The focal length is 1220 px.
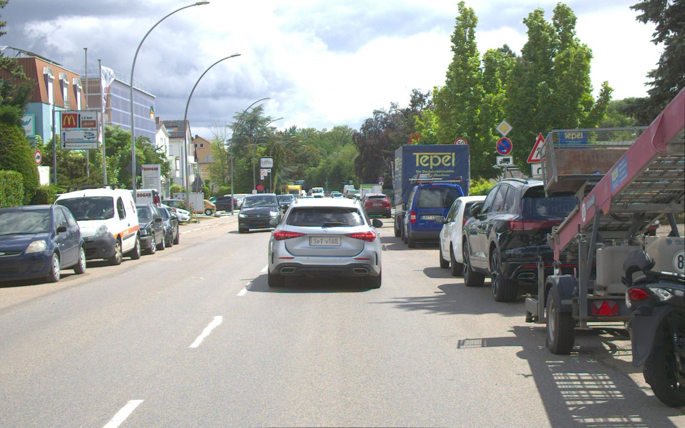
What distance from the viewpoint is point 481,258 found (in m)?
19.3

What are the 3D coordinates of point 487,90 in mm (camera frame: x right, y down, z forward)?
(7132, -5728, 59077)

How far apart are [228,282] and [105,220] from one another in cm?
833

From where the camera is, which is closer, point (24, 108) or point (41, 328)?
point (41, 328)

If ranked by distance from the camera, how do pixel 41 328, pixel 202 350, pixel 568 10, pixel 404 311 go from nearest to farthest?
1. pixel 202 350
2. pixel 41 328
3. pixel 404 311
4. pixel 568 10

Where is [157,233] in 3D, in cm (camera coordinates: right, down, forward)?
(-493, 64, 3303)

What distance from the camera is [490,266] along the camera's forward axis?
18.6 m

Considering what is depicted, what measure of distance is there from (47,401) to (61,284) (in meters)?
13.2

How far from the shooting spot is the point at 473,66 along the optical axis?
59693 mm

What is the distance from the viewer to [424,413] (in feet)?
28.1

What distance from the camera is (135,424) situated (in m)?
8.12

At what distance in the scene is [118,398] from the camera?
922 centimetres

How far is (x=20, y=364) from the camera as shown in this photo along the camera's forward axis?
434 inches

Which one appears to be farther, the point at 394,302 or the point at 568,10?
the point at 568,10

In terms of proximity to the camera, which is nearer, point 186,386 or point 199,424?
point 199,424

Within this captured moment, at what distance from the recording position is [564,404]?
8.87 m

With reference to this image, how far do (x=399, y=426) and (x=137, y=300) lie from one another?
33.0 feet

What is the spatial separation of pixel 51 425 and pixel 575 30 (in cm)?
4790

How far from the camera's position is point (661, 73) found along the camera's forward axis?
21756 mm

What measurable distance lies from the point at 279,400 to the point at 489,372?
2.23 m

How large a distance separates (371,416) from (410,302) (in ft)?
28.5

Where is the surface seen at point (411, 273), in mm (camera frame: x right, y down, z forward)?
(1356, 1220, 23361)

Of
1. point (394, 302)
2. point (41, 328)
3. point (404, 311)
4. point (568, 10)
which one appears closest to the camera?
point (41, 328)
